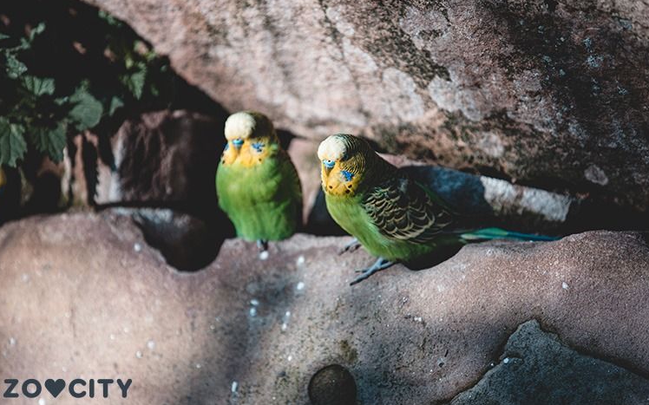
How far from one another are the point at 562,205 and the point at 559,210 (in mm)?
29

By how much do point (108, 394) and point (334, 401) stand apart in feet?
3.55

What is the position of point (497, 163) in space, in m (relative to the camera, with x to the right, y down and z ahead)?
(0.83, -0.19, 3.46)

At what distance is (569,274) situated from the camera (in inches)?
109

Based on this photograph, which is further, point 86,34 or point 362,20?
point 86,34

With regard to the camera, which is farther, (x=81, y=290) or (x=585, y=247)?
(x=81, y=290)

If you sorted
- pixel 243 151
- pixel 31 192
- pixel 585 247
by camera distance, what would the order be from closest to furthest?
pixel 585 247 < pixel 243 151 < pixel 31 192

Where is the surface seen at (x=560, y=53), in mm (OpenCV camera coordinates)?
(926, -587, 2826)

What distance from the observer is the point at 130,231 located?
3.57 meters

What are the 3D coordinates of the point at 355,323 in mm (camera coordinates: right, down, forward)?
(132, 515, 3075)

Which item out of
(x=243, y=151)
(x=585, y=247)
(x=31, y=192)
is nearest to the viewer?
(x=585, y=247)

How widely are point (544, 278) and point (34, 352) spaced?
7.90ft

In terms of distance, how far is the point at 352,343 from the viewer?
119 inches

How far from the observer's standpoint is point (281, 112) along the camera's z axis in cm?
397

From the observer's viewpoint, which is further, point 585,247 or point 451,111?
point 451,111

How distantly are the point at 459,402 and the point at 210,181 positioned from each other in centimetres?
201

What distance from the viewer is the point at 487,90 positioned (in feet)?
10.3

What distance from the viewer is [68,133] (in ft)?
12.1

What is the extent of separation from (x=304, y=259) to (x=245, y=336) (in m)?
0.46

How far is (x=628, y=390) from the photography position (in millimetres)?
2546

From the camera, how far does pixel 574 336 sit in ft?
8.80

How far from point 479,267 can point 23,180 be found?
98.6 inches

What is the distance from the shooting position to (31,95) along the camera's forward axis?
3.53m
